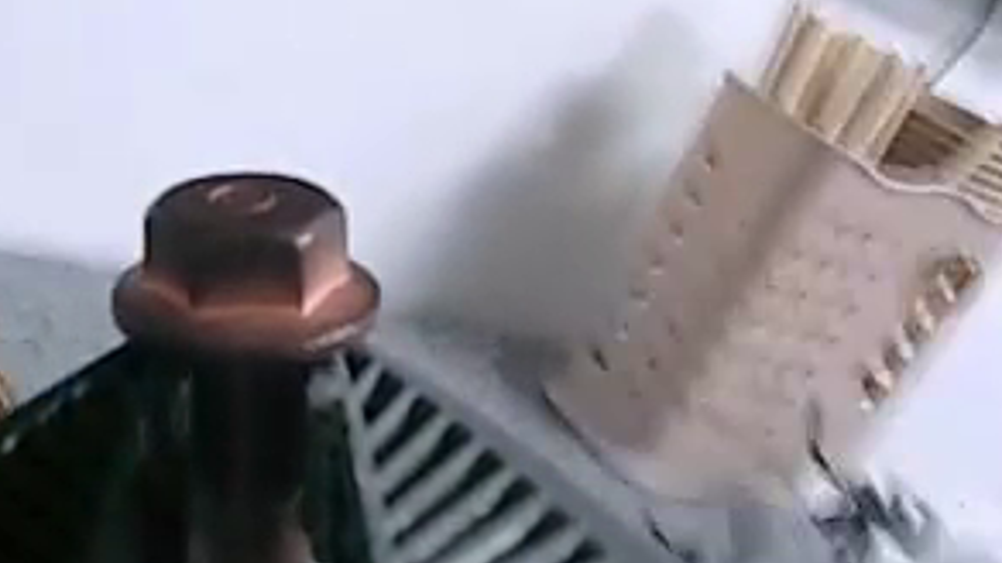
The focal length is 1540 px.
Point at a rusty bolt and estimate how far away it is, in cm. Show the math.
Position in the image: (248, 276)
Endpoints: (138, 266), (355, 266)
Size in pixels = 355 − 138 = 217 px
Real size ≈ 1.7 cm
Depth = focal length × real size / size in pixels = 1540 × 1.7 / 217 = 12.1 cm
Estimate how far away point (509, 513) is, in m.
0.104
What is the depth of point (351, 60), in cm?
61.2
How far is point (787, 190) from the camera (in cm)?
58.1
